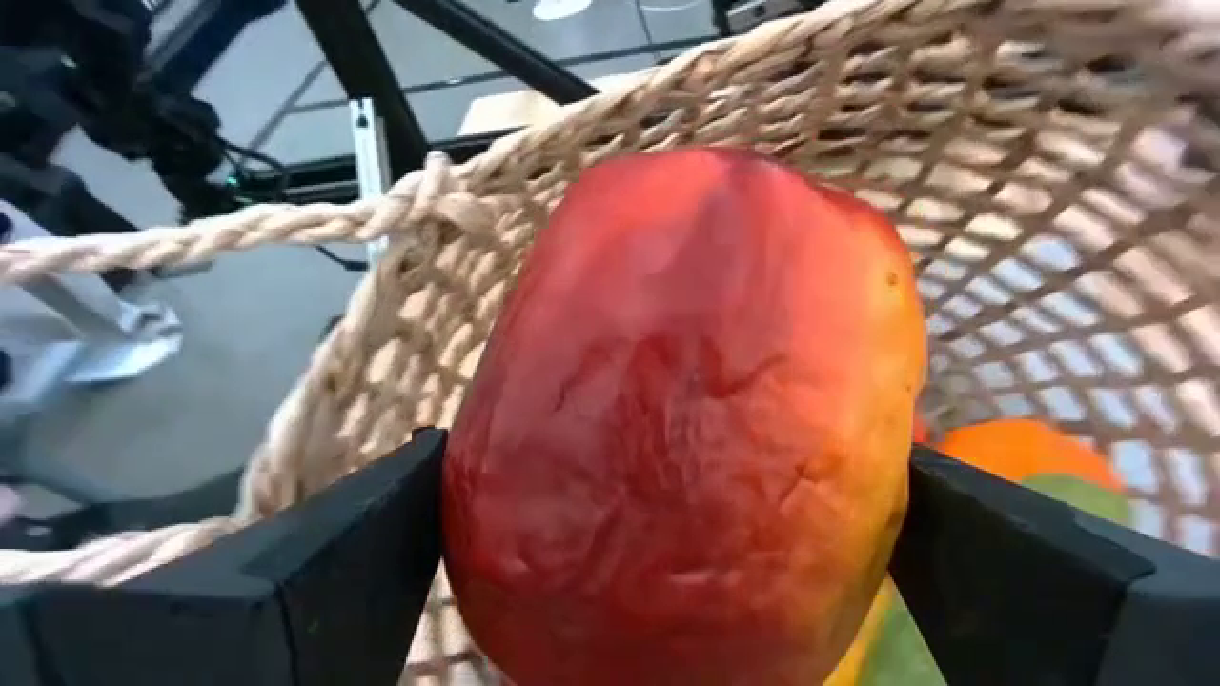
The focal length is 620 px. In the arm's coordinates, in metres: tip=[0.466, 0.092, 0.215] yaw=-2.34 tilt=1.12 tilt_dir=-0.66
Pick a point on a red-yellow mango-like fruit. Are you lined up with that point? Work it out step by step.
Red-yellow mango-like fruit: pixel (696, 408)
Spot straight below the gripper: (665, 452)
Offset right in the image ~ 0.008 m
Offset up in the image ~ -0.014 m, ignoring height (the point only appears above the landing spot because of the viewpoint)
Image right, in the arm's axes = (cos(yaw), sin(yaw)) = (cos(-2.34), sin(-2.34)) = (-0.696, -0.718)
Image up, in the arm's axes = (-sin(yaw), cos(yaw)) = (0.718, -0.696)
Move = offset right * image right + offset up * image up = 0.008 * (-0.696, -0.718) + (-0.014) * (0.718, -0.696) = (-0.016, 0.004) m
Goal = tip + move = (0.466, 0.092) + (-0.016, 0.004) = (0.450, 0.096) m
Distance to move = sqrt((-0.016)**2 + 0.004**2) = 0.016 m
Lined up (within 0.02 m)? 0.016 < 0.02, so yes
